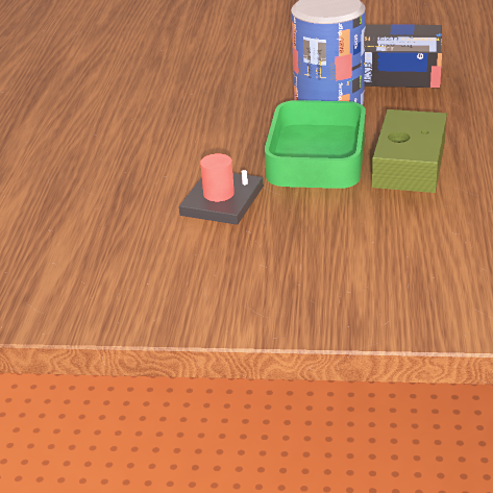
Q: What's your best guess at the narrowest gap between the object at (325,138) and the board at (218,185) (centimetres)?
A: ~0.8 cm.
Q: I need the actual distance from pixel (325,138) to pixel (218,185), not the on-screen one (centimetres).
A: ~15.8 cm.
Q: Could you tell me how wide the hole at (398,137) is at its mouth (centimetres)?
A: ~2.1 cm.
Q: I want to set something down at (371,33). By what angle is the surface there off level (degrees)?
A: ~0°.
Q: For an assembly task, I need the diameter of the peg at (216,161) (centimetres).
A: ~2.8 cm.
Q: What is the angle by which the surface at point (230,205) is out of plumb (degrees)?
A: ~90°.
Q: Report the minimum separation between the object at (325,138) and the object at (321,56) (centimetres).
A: ~1.3 cm.
